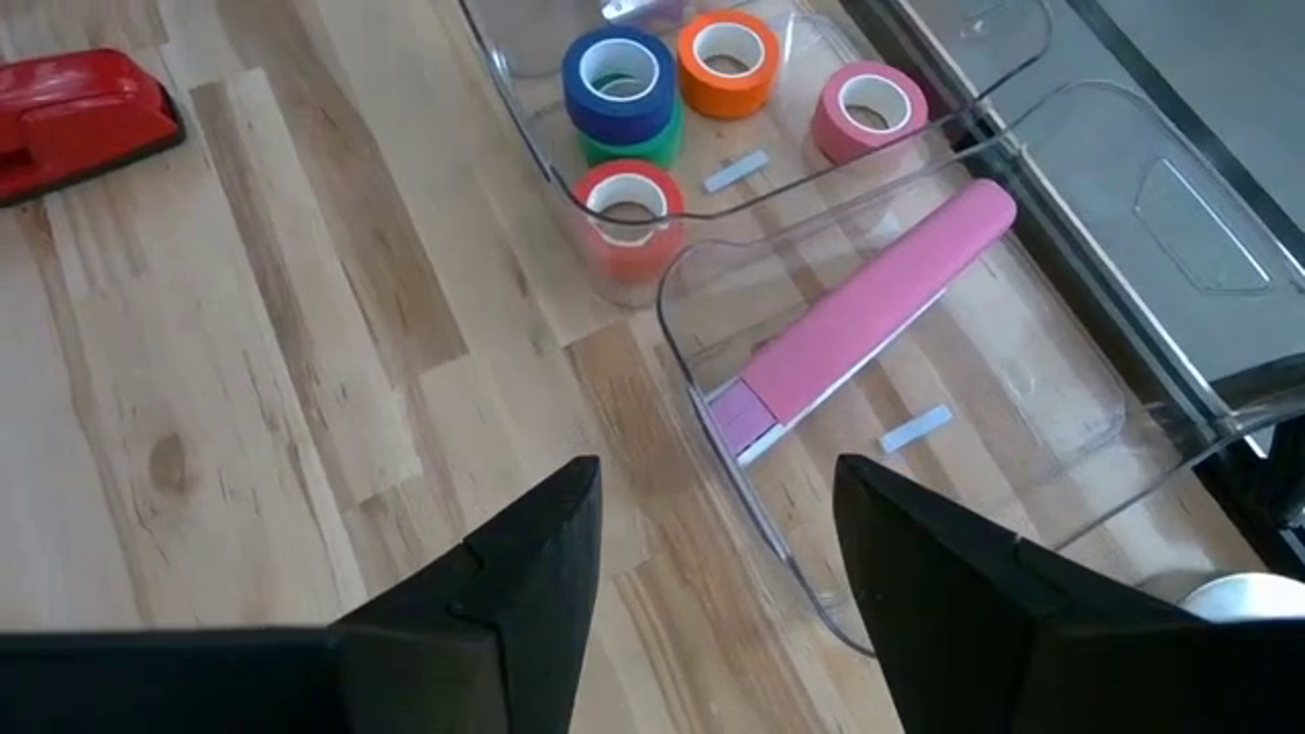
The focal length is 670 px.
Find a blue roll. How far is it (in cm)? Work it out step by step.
Position in the image: (618, 115)
Opposite edges: (563, 85), (675, 85)
Size in pixels = 675 − 563 = 112 px
Real size ≈ 6.0 cm
Depth = focal length × real size ÷ size in pixels = 670 × 6.0 ÷ 112 = 35.9 cm
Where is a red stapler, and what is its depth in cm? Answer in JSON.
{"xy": [88, 111], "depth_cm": 34.3}
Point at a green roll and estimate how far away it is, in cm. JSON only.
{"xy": [659, 149], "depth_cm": 37.7}
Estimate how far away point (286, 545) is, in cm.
31.4
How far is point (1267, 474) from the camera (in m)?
0.329
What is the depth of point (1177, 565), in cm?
33.6
